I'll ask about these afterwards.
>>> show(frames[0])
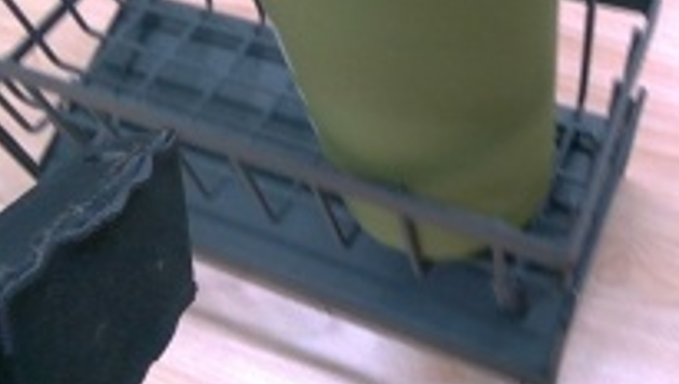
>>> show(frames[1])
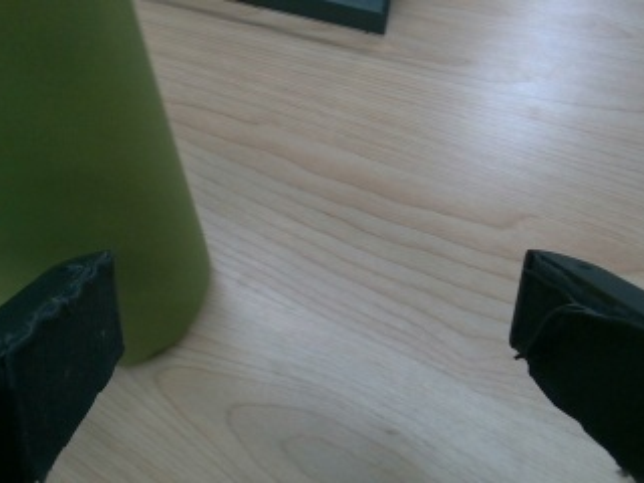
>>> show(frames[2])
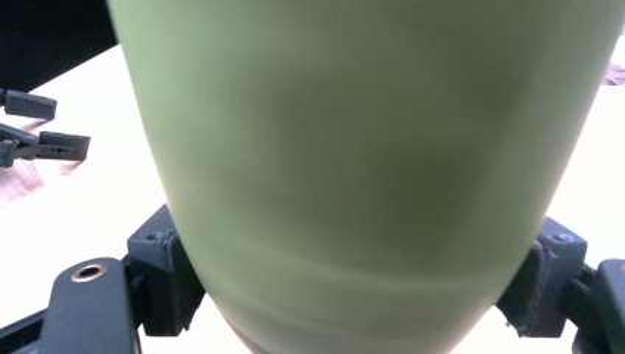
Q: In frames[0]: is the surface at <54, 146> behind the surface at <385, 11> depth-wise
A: Yes.
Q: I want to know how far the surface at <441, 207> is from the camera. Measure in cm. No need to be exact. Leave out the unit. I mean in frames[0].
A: 18
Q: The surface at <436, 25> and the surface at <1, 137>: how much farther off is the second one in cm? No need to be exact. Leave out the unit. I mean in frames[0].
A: 16
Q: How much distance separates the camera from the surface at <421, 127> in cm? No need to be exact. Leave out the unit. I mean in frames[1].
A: 23
